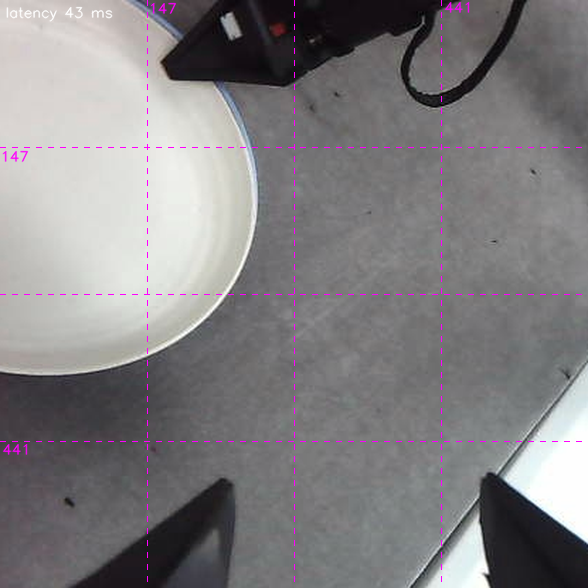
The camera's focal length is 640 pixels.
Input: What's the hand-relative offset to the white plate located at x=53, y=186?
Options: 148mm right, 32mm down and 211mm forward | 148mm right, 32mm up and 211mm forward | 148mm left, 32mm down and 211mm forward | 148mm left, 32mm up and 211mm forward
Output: 148mm left, 32mm up and 211mm forward
